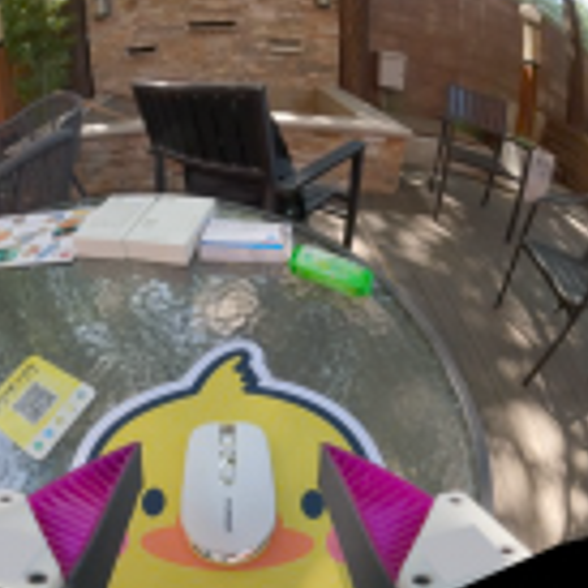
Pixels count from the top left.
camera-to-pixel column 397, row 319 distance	0.37 m
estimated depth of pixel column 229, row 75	3.37 m
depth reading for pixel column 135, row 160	2.05 m
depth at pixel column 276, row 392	0.29 m
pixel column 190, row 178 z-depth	1.05 m
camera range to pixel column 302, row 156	2.24 m
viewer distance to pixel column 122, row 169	2.08 m
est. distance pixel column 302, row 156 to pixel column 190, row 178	1.35 m
